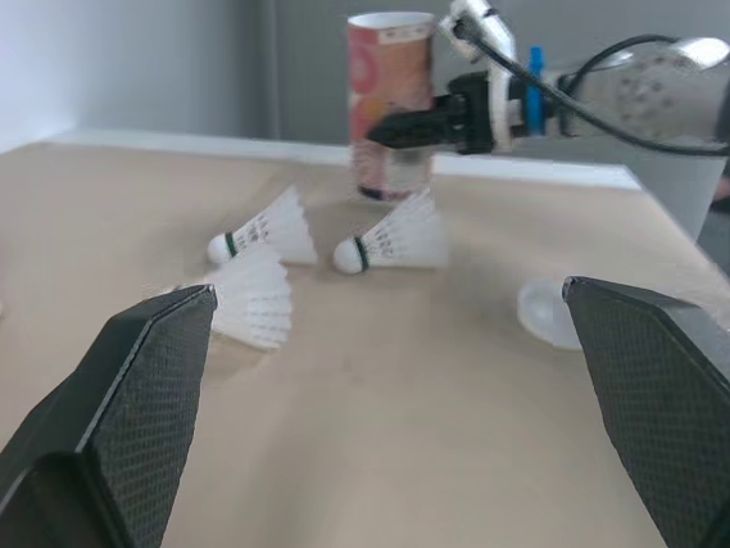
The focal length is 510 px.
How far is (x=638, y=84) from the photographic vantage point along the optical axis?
31.9 centimetres

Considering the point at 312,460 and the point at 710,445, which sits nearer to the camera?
the point at 710,445

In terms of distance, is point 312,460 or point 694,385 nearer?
point 694,385

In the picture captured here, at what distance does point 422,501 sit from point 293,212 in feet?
0.776

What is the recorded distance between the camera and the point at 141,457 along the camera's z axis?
65 millimetres

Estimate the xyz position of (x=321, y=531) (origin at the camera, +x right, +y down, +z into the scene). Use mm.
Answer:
(-16, 93, 179)

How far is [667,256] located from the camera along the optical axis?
0.394 meters

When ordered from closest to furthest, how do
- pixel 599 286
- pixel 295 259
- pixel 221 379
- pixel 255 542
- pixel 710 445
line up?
pixel 710 445
pixel 599 286
pixel 255 542
pixel 221 379
pixel 295 259

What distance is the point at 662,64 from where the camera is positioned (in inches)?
12.30

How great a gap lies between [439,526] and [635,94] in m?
0.285

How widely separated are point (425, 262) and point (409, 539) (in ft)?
0.683

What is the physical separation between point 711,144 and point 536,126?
105mm

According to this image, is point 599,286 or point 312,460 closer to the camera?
point 599,286

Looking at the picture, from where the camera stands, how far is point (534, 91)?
0.347 m

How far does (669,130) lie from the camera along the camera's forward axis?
1.029 feet

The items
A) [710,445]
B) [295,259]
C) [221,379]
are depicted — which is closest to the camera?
[710,445]

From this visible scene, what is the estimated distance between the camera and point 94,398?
0.059 metres

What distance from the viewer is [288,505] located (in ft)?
0.619

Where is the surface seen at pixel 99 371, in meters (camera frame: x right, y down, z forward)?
(-0.034, 0.012, 0.063)

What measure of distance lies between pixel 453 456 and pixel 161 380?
16.6 cm

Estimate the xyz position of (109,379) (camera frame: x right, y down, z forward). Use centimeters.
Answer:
(-3.2, 1.3, 6.2)

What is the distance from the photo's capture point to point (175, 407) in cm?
7.7
